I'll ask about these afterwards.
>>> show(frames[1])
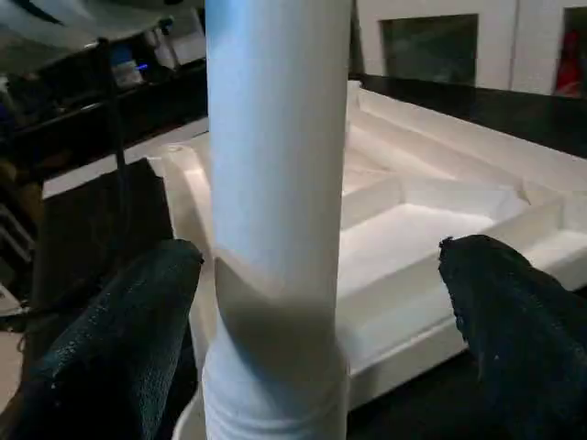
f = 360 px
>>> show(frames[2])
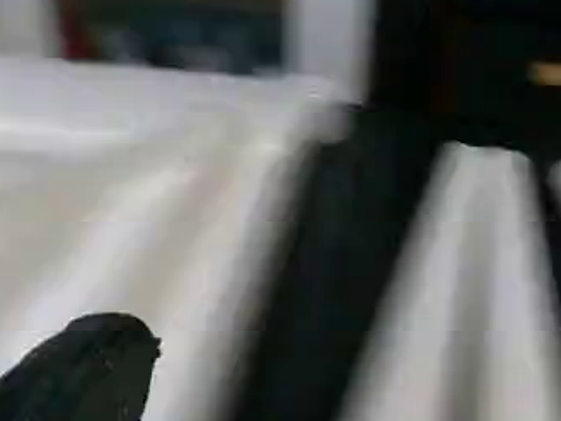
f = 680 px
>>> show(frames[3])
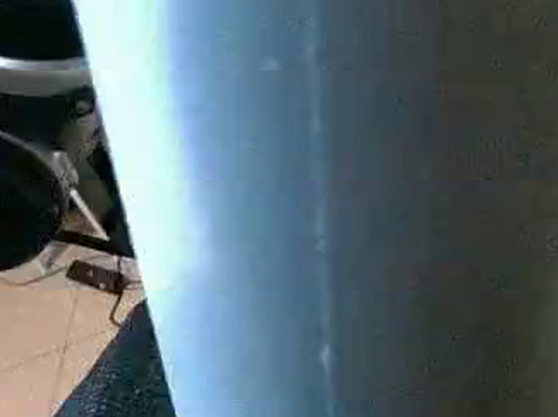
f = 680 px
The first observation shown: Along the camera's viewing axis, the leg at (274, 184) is 9 cm out.
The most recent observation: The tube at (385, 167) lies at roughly 4 cm from the camera.
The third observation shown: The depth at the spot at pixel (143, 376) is 8 cm.
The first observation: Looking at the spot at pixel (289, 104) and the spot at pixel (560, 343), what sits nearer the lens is the spot at pixel (560, 343).
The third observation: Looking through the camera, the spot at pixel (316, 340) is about 5 cm away.
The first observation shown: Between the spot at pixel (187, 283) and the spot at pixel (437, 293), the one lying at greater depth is the spot at pixel (437, 293).
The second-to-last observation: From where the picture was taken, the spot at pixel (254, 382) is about 33 cm away.
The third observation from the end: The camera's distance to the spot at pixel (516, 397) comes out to 7 cm.
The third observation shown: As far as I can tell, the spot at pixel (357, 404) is 5 cm from the camera.
